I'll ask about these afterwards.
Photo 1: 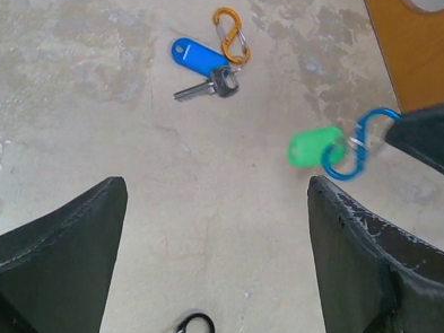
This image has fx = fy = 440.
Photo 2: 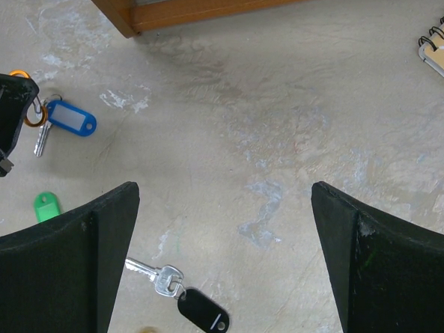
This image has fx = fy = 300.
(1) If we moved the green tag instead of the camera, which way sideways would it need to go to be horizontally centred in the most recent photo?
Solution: right
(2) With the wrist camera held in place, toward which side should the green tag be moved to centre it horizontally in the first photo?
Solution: left
